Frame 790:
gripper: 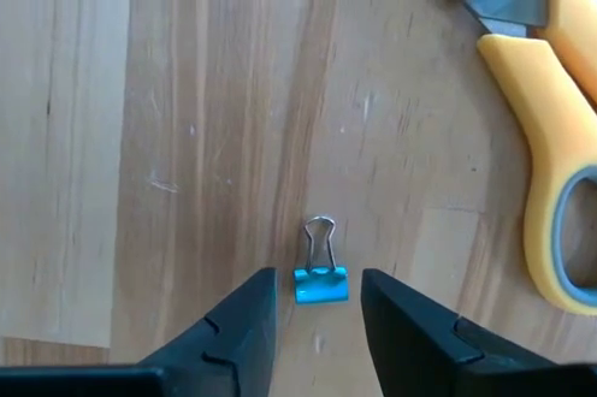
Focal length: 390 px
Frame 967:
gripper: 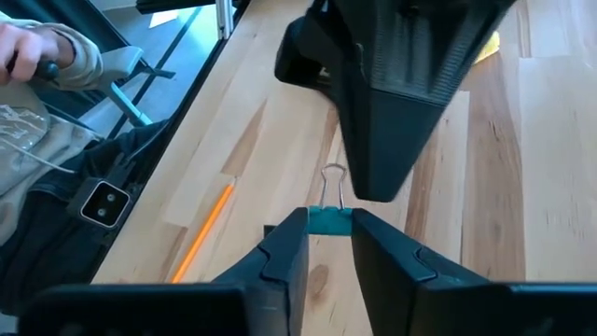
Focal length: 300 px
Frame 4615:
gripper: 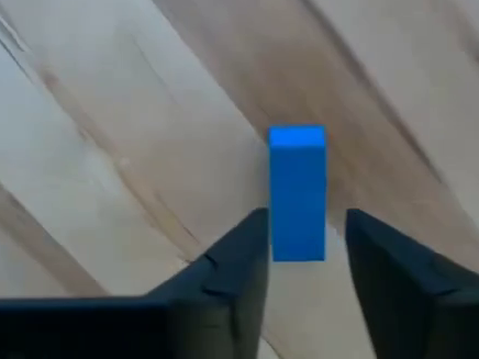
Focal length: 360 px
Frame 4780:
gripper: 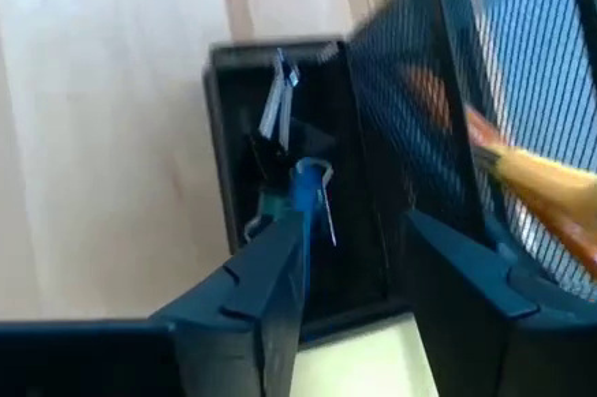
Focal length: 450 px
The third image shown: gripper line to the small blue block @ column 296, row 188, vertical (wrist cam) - Up by 11 millimetres.
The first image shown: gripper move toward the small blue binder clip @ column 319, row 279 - Left by 2 millimetres, up by 0 millimetres and forward by 1 millimetre.
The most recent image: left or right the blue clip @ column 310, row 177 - Left.
